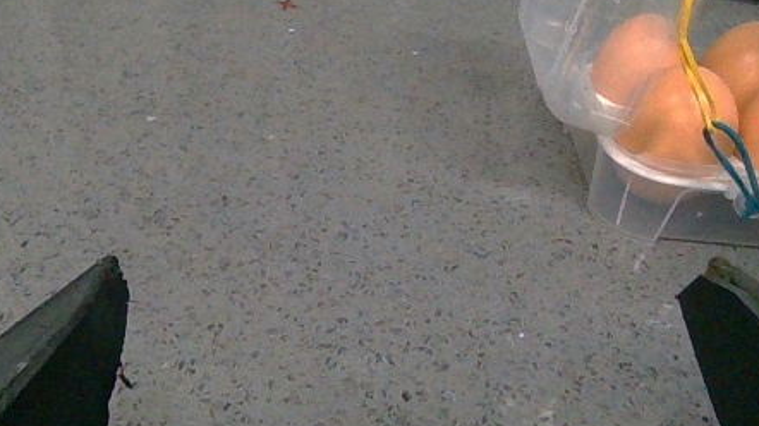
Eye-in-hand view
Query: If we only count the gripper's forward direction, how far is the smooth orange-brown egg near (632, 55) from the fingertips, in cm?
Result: Roughly 13.3 centimetres ahead of the tips.
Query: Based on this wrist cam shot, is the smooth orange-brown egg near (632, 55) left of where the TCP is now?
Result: No
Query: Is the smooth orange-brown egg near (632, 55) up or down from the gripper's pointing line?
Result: Move down.
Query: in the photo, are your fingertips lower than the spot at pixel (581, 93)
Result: Yes.
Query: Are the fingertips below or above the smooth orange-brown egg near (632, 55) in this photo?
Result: In the photo, the fingertips are below the smooth orange-brown egg near (632, 55).
